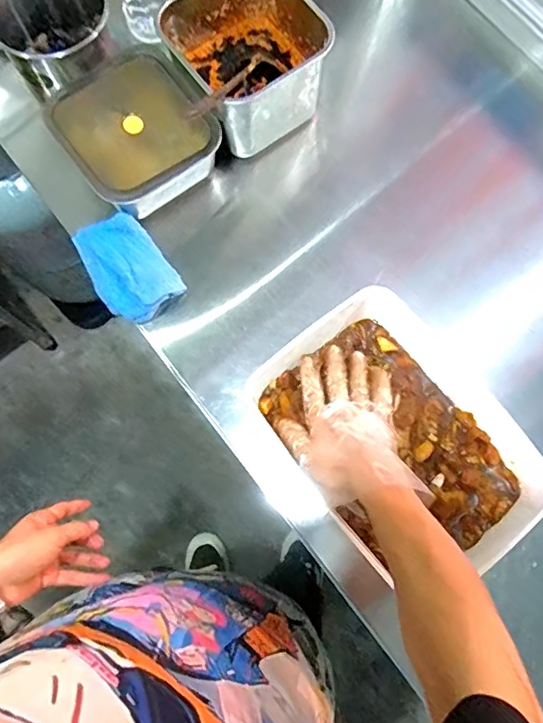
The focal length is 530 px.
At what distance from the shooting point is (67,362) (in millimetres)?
1584

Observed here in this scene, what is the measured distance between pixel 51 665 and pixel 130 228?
540 mm

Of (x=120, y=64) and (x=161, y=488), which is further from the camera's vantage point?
(x=161, y=488)

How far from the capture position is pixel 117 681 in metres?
0.327

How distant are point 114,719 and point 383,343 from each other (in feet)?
1.596

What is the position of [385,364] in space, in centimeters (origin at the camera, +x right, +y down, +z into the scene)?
(14.2, 0.6, 65.0)

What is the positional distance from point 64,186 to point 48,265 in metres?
0.207

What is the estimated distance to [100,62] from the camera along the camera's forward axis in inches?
28.51

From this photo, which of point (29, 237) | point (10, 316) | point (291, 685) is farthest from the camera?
point (10, 316)

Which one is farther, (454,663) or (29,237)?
(29,237)

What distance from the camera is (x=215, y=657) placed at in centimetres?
43.9

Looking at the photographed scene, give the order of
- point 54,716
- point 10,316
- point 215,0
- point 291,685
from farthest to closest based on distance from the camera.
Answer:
point 10,316
point 215,0
point 291,685
point 54,716

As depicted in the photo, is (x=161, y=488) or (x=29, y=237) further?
(x=161, y=488)

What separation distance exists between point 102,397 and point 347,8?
3.723 ft

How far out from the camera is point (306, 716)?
46.9 cm

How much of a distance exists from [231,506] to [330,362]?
0.861m

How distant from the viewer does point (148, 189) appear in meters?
0.682

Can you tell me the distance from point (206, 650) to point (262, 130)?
24.67 inches

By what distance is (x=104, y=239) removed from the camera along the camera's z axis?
724mm

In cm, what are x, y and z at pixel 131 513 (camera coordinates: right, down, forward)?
(-35.7, 39.5, 137.1)

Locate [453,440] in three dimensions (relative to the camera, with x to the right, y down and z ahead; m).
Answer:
(0.216, 0.094, 0.617)

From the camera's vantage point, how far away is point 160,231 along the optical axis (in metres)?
0.806

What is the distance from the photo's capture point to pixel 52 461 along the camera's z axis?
60.34 inches
